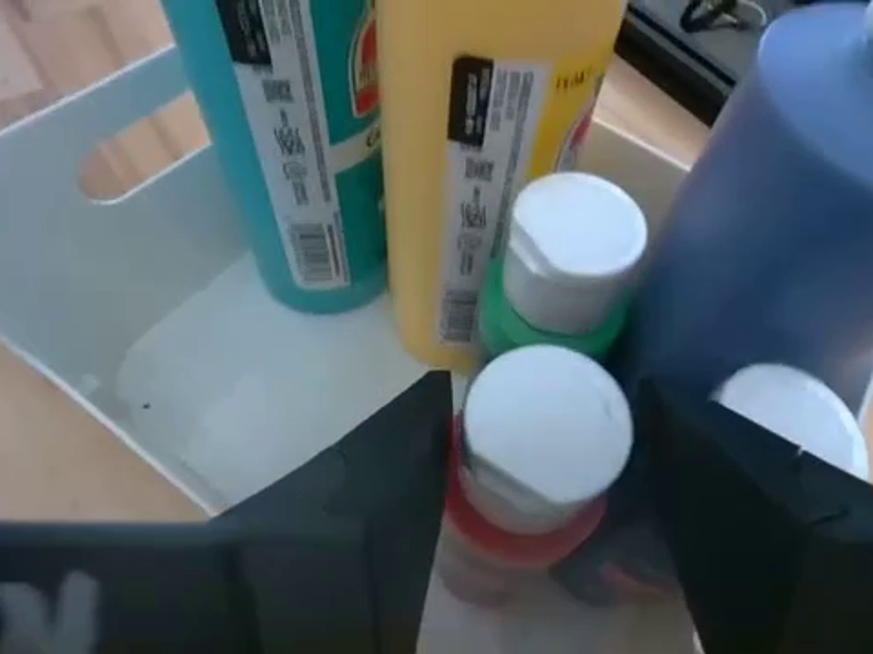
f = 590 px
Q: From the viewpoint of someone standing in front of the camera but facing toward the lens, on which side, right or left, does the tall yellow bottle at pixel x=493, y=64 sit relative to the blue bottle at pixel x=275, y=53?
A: Left
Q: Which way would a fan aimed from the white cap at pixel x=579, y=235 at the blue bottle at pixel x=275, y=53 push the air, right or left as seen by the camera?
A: Left
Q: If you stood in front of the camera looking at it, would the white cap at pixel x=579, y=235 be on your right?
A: No
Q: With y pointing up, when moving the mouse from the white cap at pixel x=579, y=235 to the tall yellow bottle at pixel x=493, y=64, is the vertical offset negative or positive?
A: Positive
